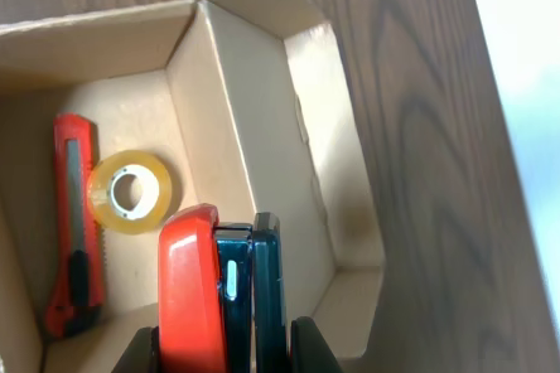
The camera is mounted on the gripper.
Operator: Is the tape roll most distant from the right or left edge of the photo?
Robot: Right.
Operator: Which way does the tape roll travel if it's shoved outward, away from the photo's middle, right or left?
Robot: Left.
